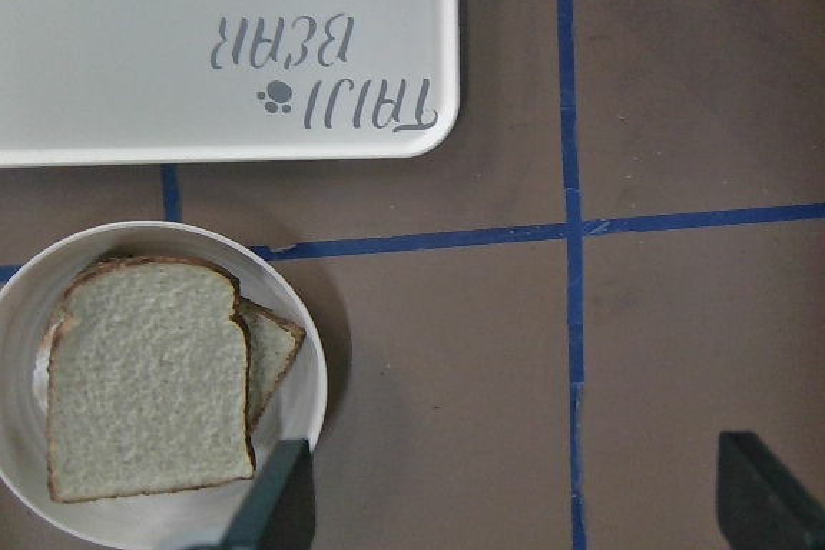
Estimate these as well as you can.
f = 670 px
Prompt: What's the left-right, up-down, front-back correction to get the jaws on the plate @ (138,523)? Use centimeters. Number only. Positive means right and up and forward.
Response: (-21.0, -16.1, 22.9)

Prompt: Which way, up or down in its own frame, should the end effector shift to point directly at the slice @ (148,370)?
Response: down

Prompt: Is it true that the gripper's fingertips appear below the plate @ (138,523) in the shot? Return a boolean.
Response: False

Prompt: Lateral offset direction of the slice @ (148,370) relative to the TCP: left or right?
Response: left

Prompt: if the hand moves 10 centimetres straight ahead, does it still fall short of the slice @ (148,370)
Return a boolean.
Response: True

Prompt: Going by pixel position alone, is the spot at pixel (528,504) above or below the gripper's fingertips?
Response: Below

